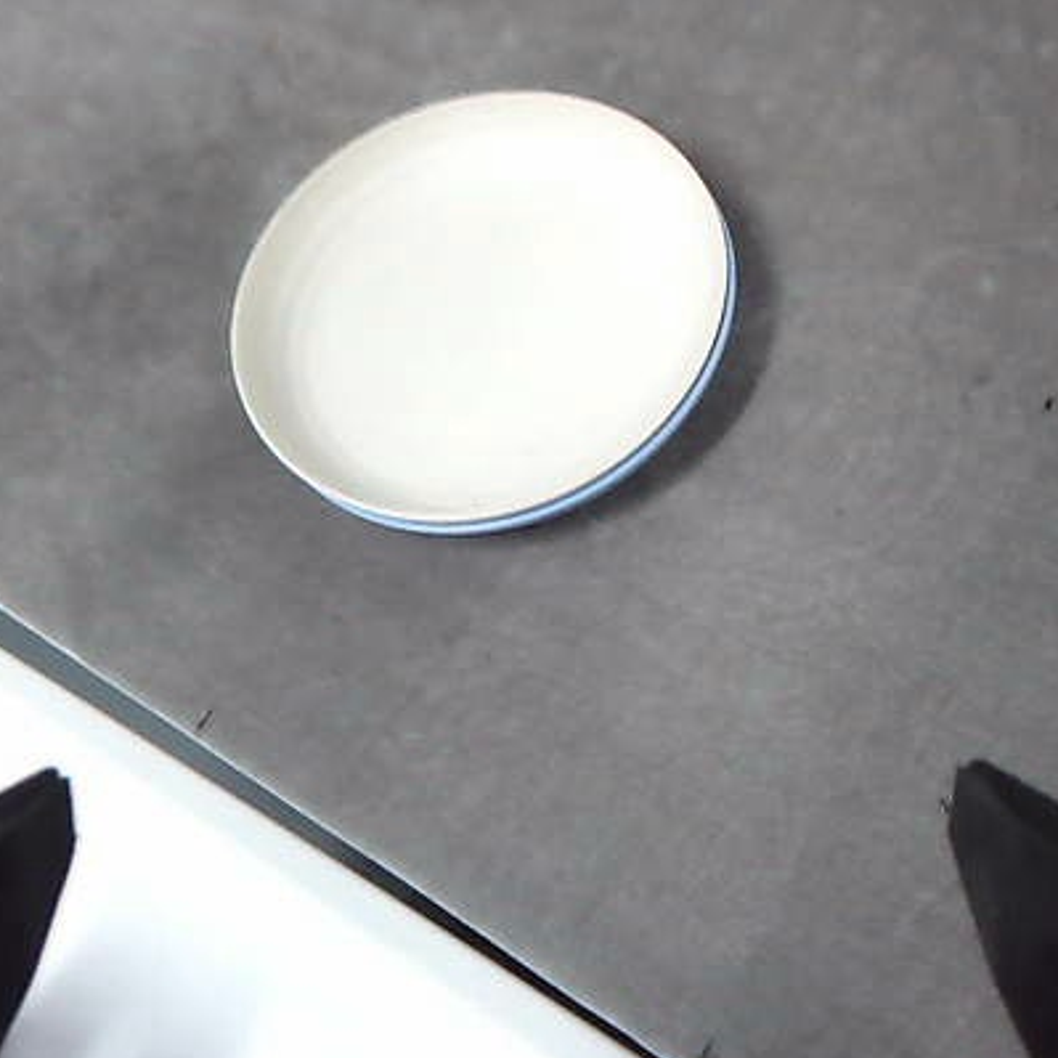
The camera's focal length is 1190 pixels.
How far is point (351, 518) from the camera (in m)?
0.485
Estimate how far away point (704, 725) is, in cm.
40.3
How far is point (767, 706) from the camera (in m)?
0.400
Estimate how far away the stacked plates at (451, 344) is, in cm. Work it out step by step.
Real size: about 20.1 cm
Edges: (310, 486), (662, 134)
Size in the image = sqrt((662 - 310)^2 + (486 - 134)^2) = 498 px
Depth = focal length * real size / size in the image = 1190 * 20.1 / 498 = 48.0 cm
